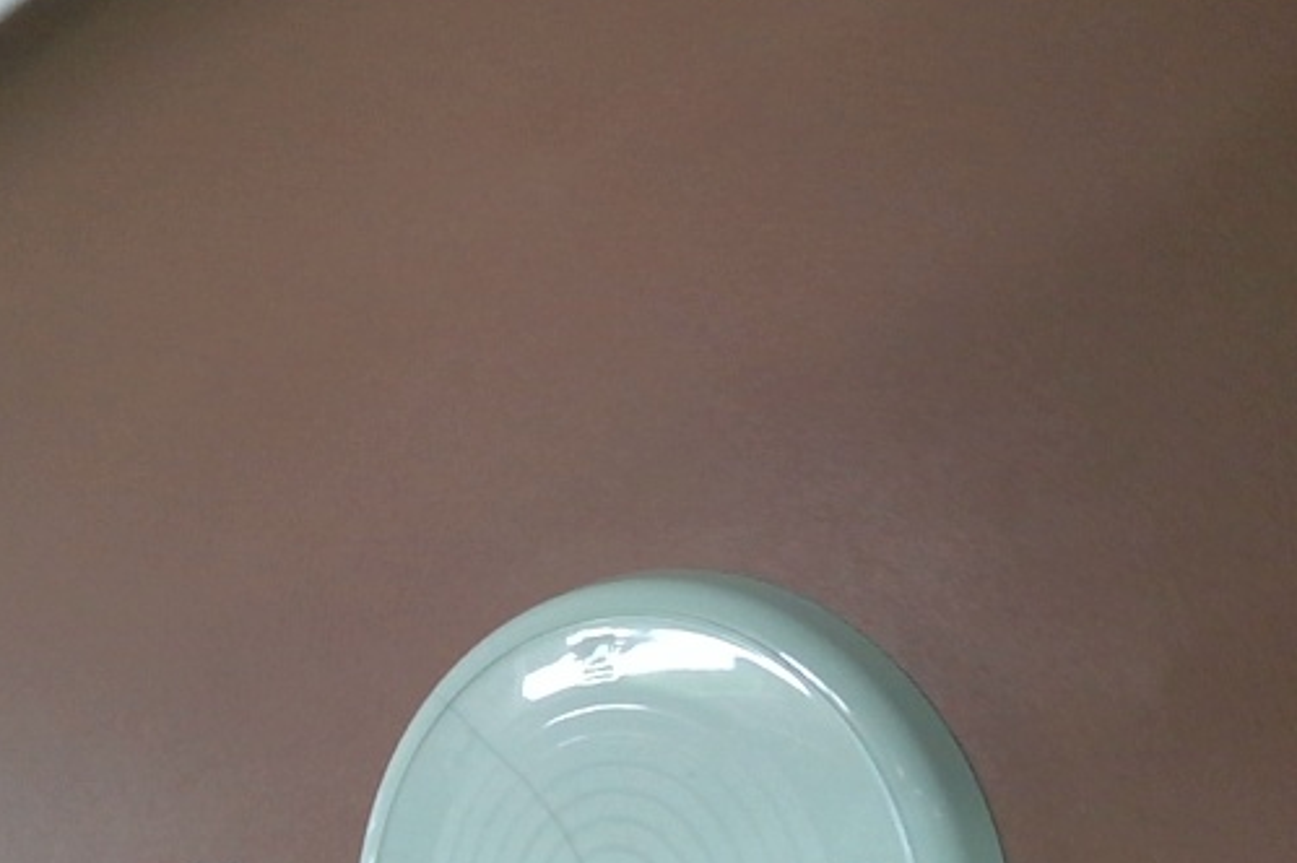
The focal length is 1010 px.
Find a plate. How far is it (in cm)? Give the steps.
Location: (632, 794)
Opposite edges: (365, 848), (999, 848)
Size in pixels = 999 - 365 = 634 px
Actual size ~ 16.7 cm
Depth = focal length * actual size / size in pixels = 1010 * 16.7 / 634 = 26.6 cm
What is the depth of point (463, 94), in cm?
37.3
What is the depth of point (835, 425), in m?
0.272
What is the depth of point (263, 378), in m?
0.385
